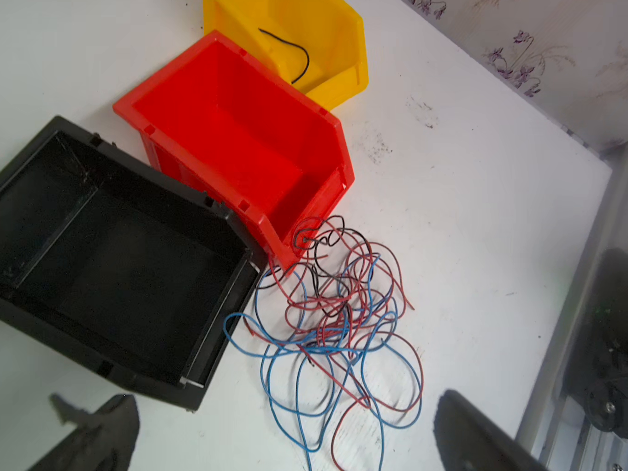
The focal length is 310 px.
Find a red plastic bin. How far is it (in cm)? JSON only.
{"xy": [235, 133], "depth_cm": 33.7}
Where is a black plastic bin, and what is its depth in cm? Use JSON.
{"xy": [97, 254], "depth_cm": 26.3}
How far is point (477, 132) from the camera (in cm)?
42.0
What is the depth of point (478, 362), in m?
0.304
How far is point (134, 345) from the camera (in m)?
0.245
